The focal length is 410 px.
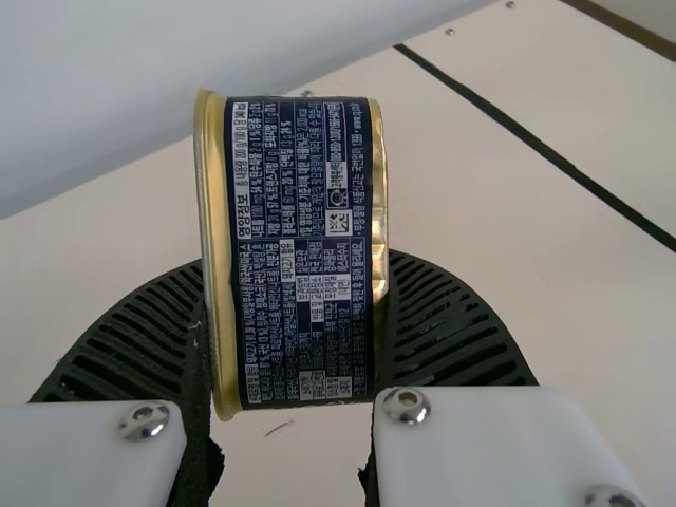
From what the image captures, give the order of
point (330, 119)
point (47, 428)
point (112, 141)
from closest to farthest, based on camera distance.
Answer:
point (47, 428), point (330, 119), point (112, 141)

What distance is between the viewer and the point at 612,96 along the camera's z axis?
51.1 centimetres

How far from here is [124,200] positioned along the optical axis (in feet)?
1.334

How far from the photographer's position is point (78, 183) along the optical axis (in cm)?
45.7

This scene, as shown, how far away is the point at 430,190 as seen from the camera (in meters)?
0.428

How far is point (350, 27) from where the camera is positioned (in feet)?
1.771

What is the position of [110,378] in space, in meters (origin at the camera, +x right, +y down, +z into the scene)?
(-0.045, 0.026, 0.081)

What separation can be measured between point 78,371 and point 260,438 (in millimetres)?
253

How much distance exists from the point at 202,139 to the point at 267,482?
0.893 ft

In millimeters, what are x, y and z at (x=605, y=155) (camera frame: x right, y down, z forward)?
(301, -103, 459)

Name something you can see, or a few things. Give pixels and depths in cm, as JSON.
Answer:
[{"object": "can", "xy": [300, 255], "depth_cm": 10.3}]

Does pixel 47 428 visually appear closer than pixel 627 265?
Yes

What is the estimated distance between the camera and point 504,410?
67mm

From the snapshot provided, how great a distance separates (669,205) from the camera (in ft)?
1.391

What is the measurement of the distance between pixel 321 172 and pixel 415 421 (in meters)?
0.061

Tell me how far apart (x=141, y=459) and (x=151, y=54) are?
1.487ft

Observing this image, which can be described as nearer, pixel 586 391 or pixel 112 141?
pixel 586 391

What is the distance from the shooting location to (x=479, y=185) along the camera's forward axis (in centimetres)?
43.3
